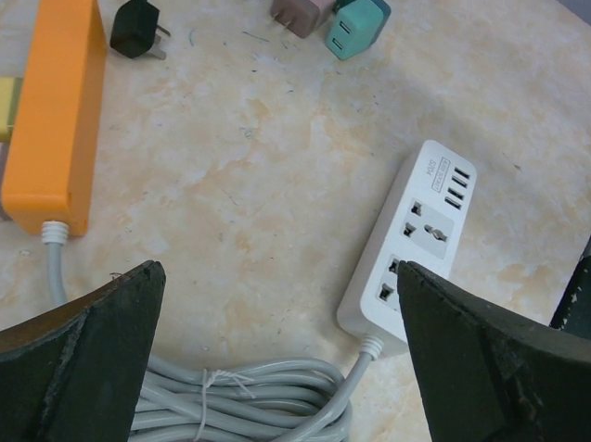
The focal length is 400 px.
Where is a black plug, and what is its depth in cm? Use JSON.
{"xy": [134, 39], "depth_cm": 28.1}
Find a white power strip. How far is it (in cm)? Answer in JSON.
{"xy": [416, 233], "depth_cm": 26.2}
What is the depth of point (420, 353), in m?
0.125
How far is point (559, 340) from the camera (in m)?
0.080
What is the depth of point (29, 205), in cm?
19.9
